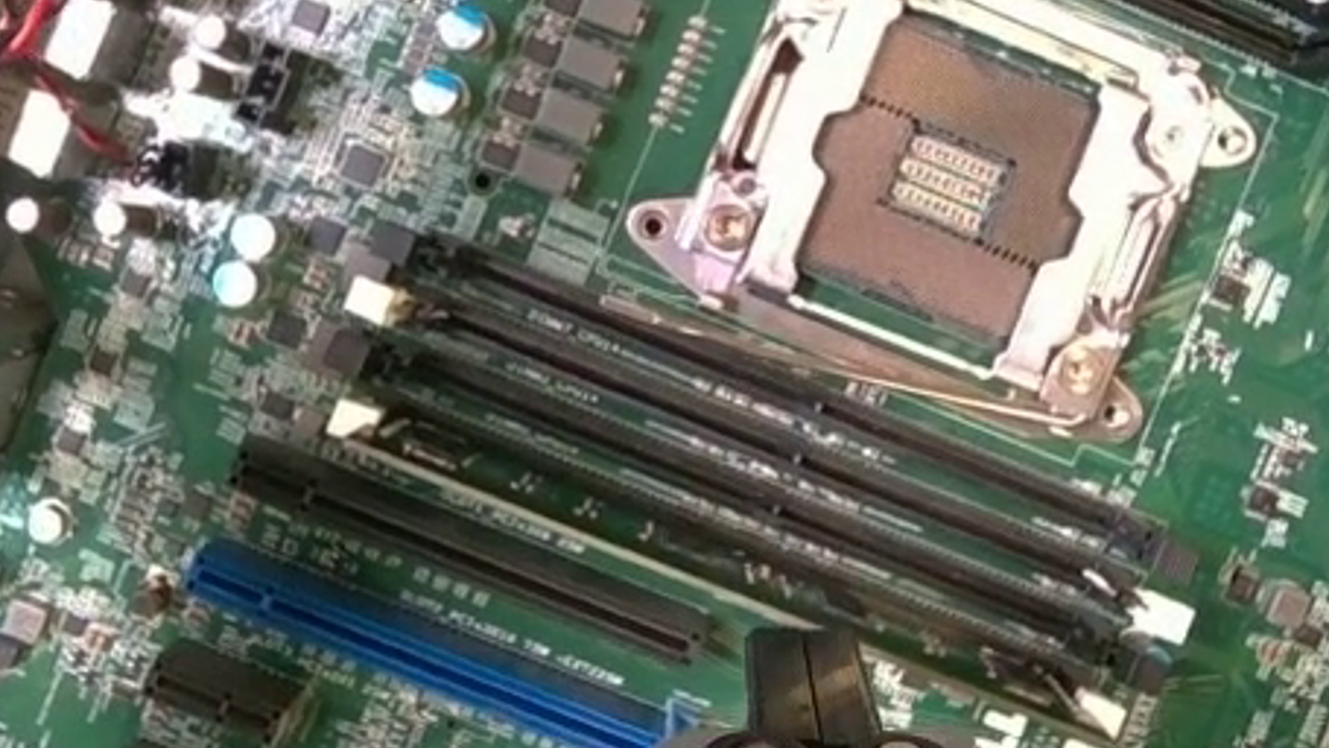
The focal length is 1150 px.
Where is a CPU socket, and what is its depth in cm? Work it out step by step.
Pixel: (936, 182)
Endpoints: (733, 101), (1154, 275)
Apparent size = sqrt((1154 - 733)**2 + (275 - 101)**2) = 456 px
True size ~ 8.4 cm
Depth = focal length * true size / apparent size = 1150 * 8.4 / 456 = 21.2 cm
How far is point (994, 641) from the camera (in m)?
0.211
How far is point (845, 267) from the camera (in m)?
0.213
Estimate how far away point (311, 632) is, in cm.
20.5
